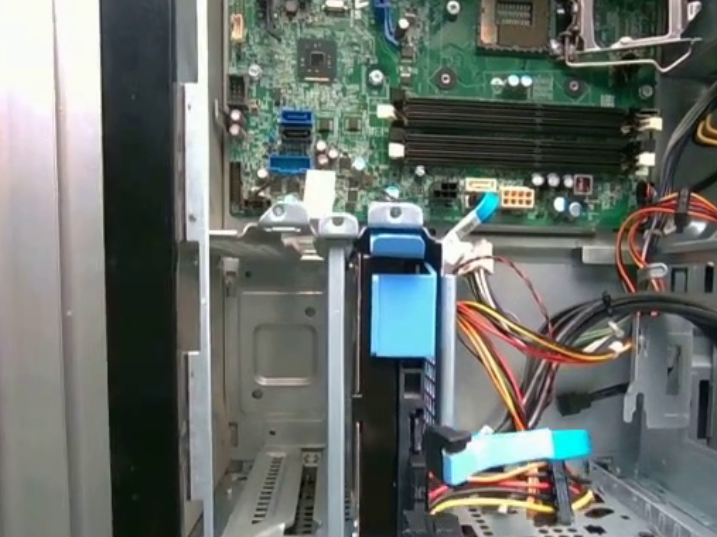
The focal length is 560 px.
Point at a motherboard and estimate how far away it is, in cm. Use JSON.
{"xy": [429, 91], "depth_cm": 31.5}
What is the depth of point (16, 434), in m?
0.32
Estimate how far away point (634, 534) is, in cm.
26.1
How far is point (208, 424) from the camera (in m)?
0.17
